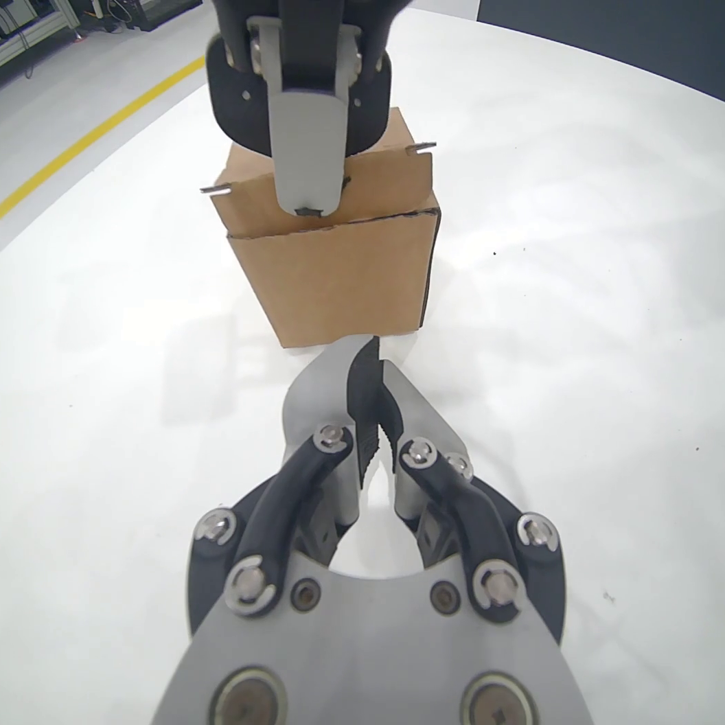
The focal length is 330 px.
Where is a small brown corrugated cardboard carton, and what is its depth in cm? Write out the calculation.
Pixel: (353, 270)
Opposite edges: (237, 258), (439, 211)
Size in pixels = sqrt((439 - 237)^2 + (258 - 211)^2) = 207 px
Physical size ≈ 8.7 cm
Distance = focal length * physical size / size in pixels = 330 * 8.7 / 207 = 13.9 cm
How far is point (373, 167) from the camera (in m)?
0.120
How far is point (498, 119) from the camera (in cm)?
28.3
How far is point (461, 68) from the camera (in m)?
0.319
